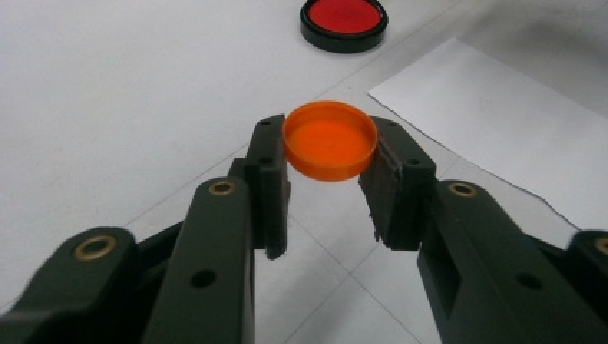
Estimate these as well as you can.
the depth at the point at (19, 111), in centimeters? 19.3 centimeters.
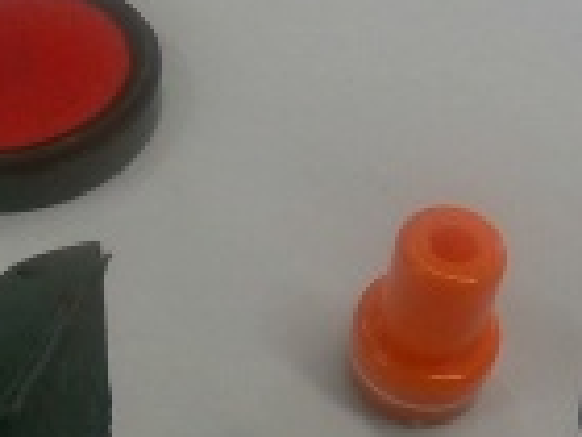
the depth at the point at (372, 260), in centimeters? 18.8 centimeters.
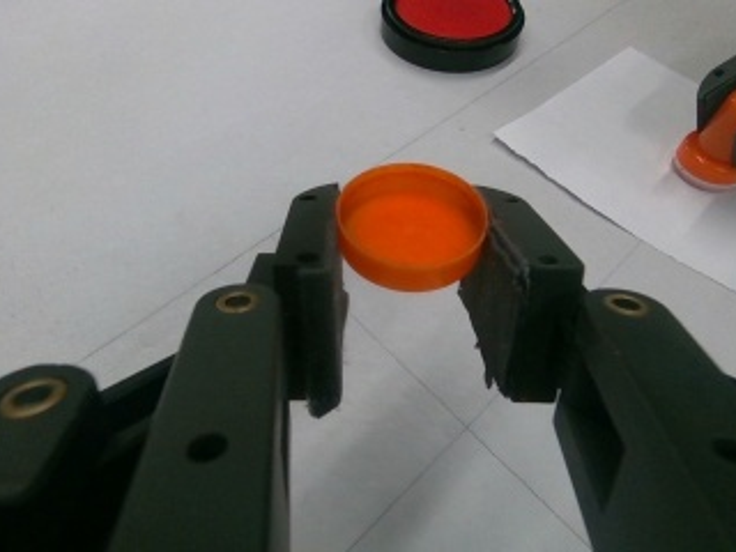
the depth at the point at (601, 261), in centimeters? 17.4 centimeters.
